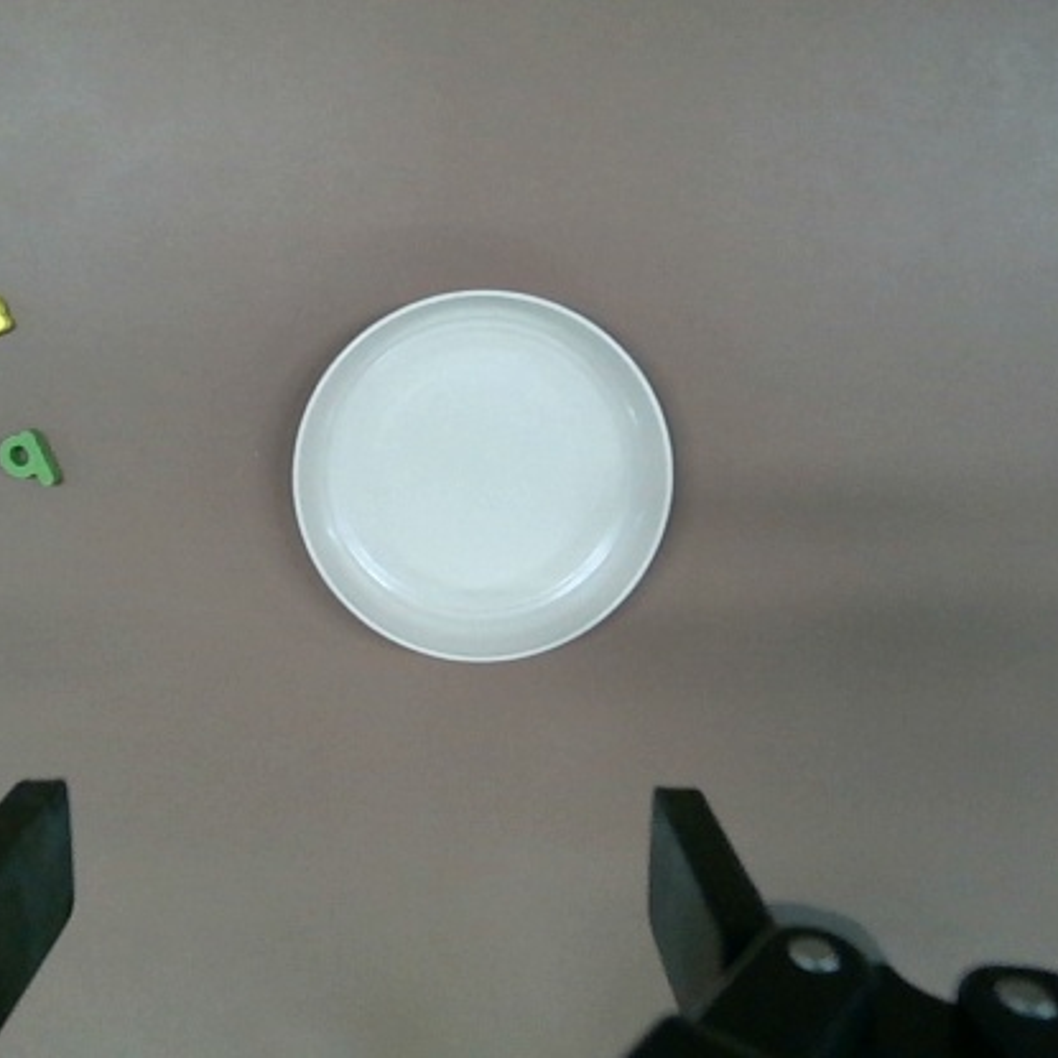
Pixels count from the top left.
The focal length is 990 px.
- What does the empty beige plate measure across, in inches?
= 7.8
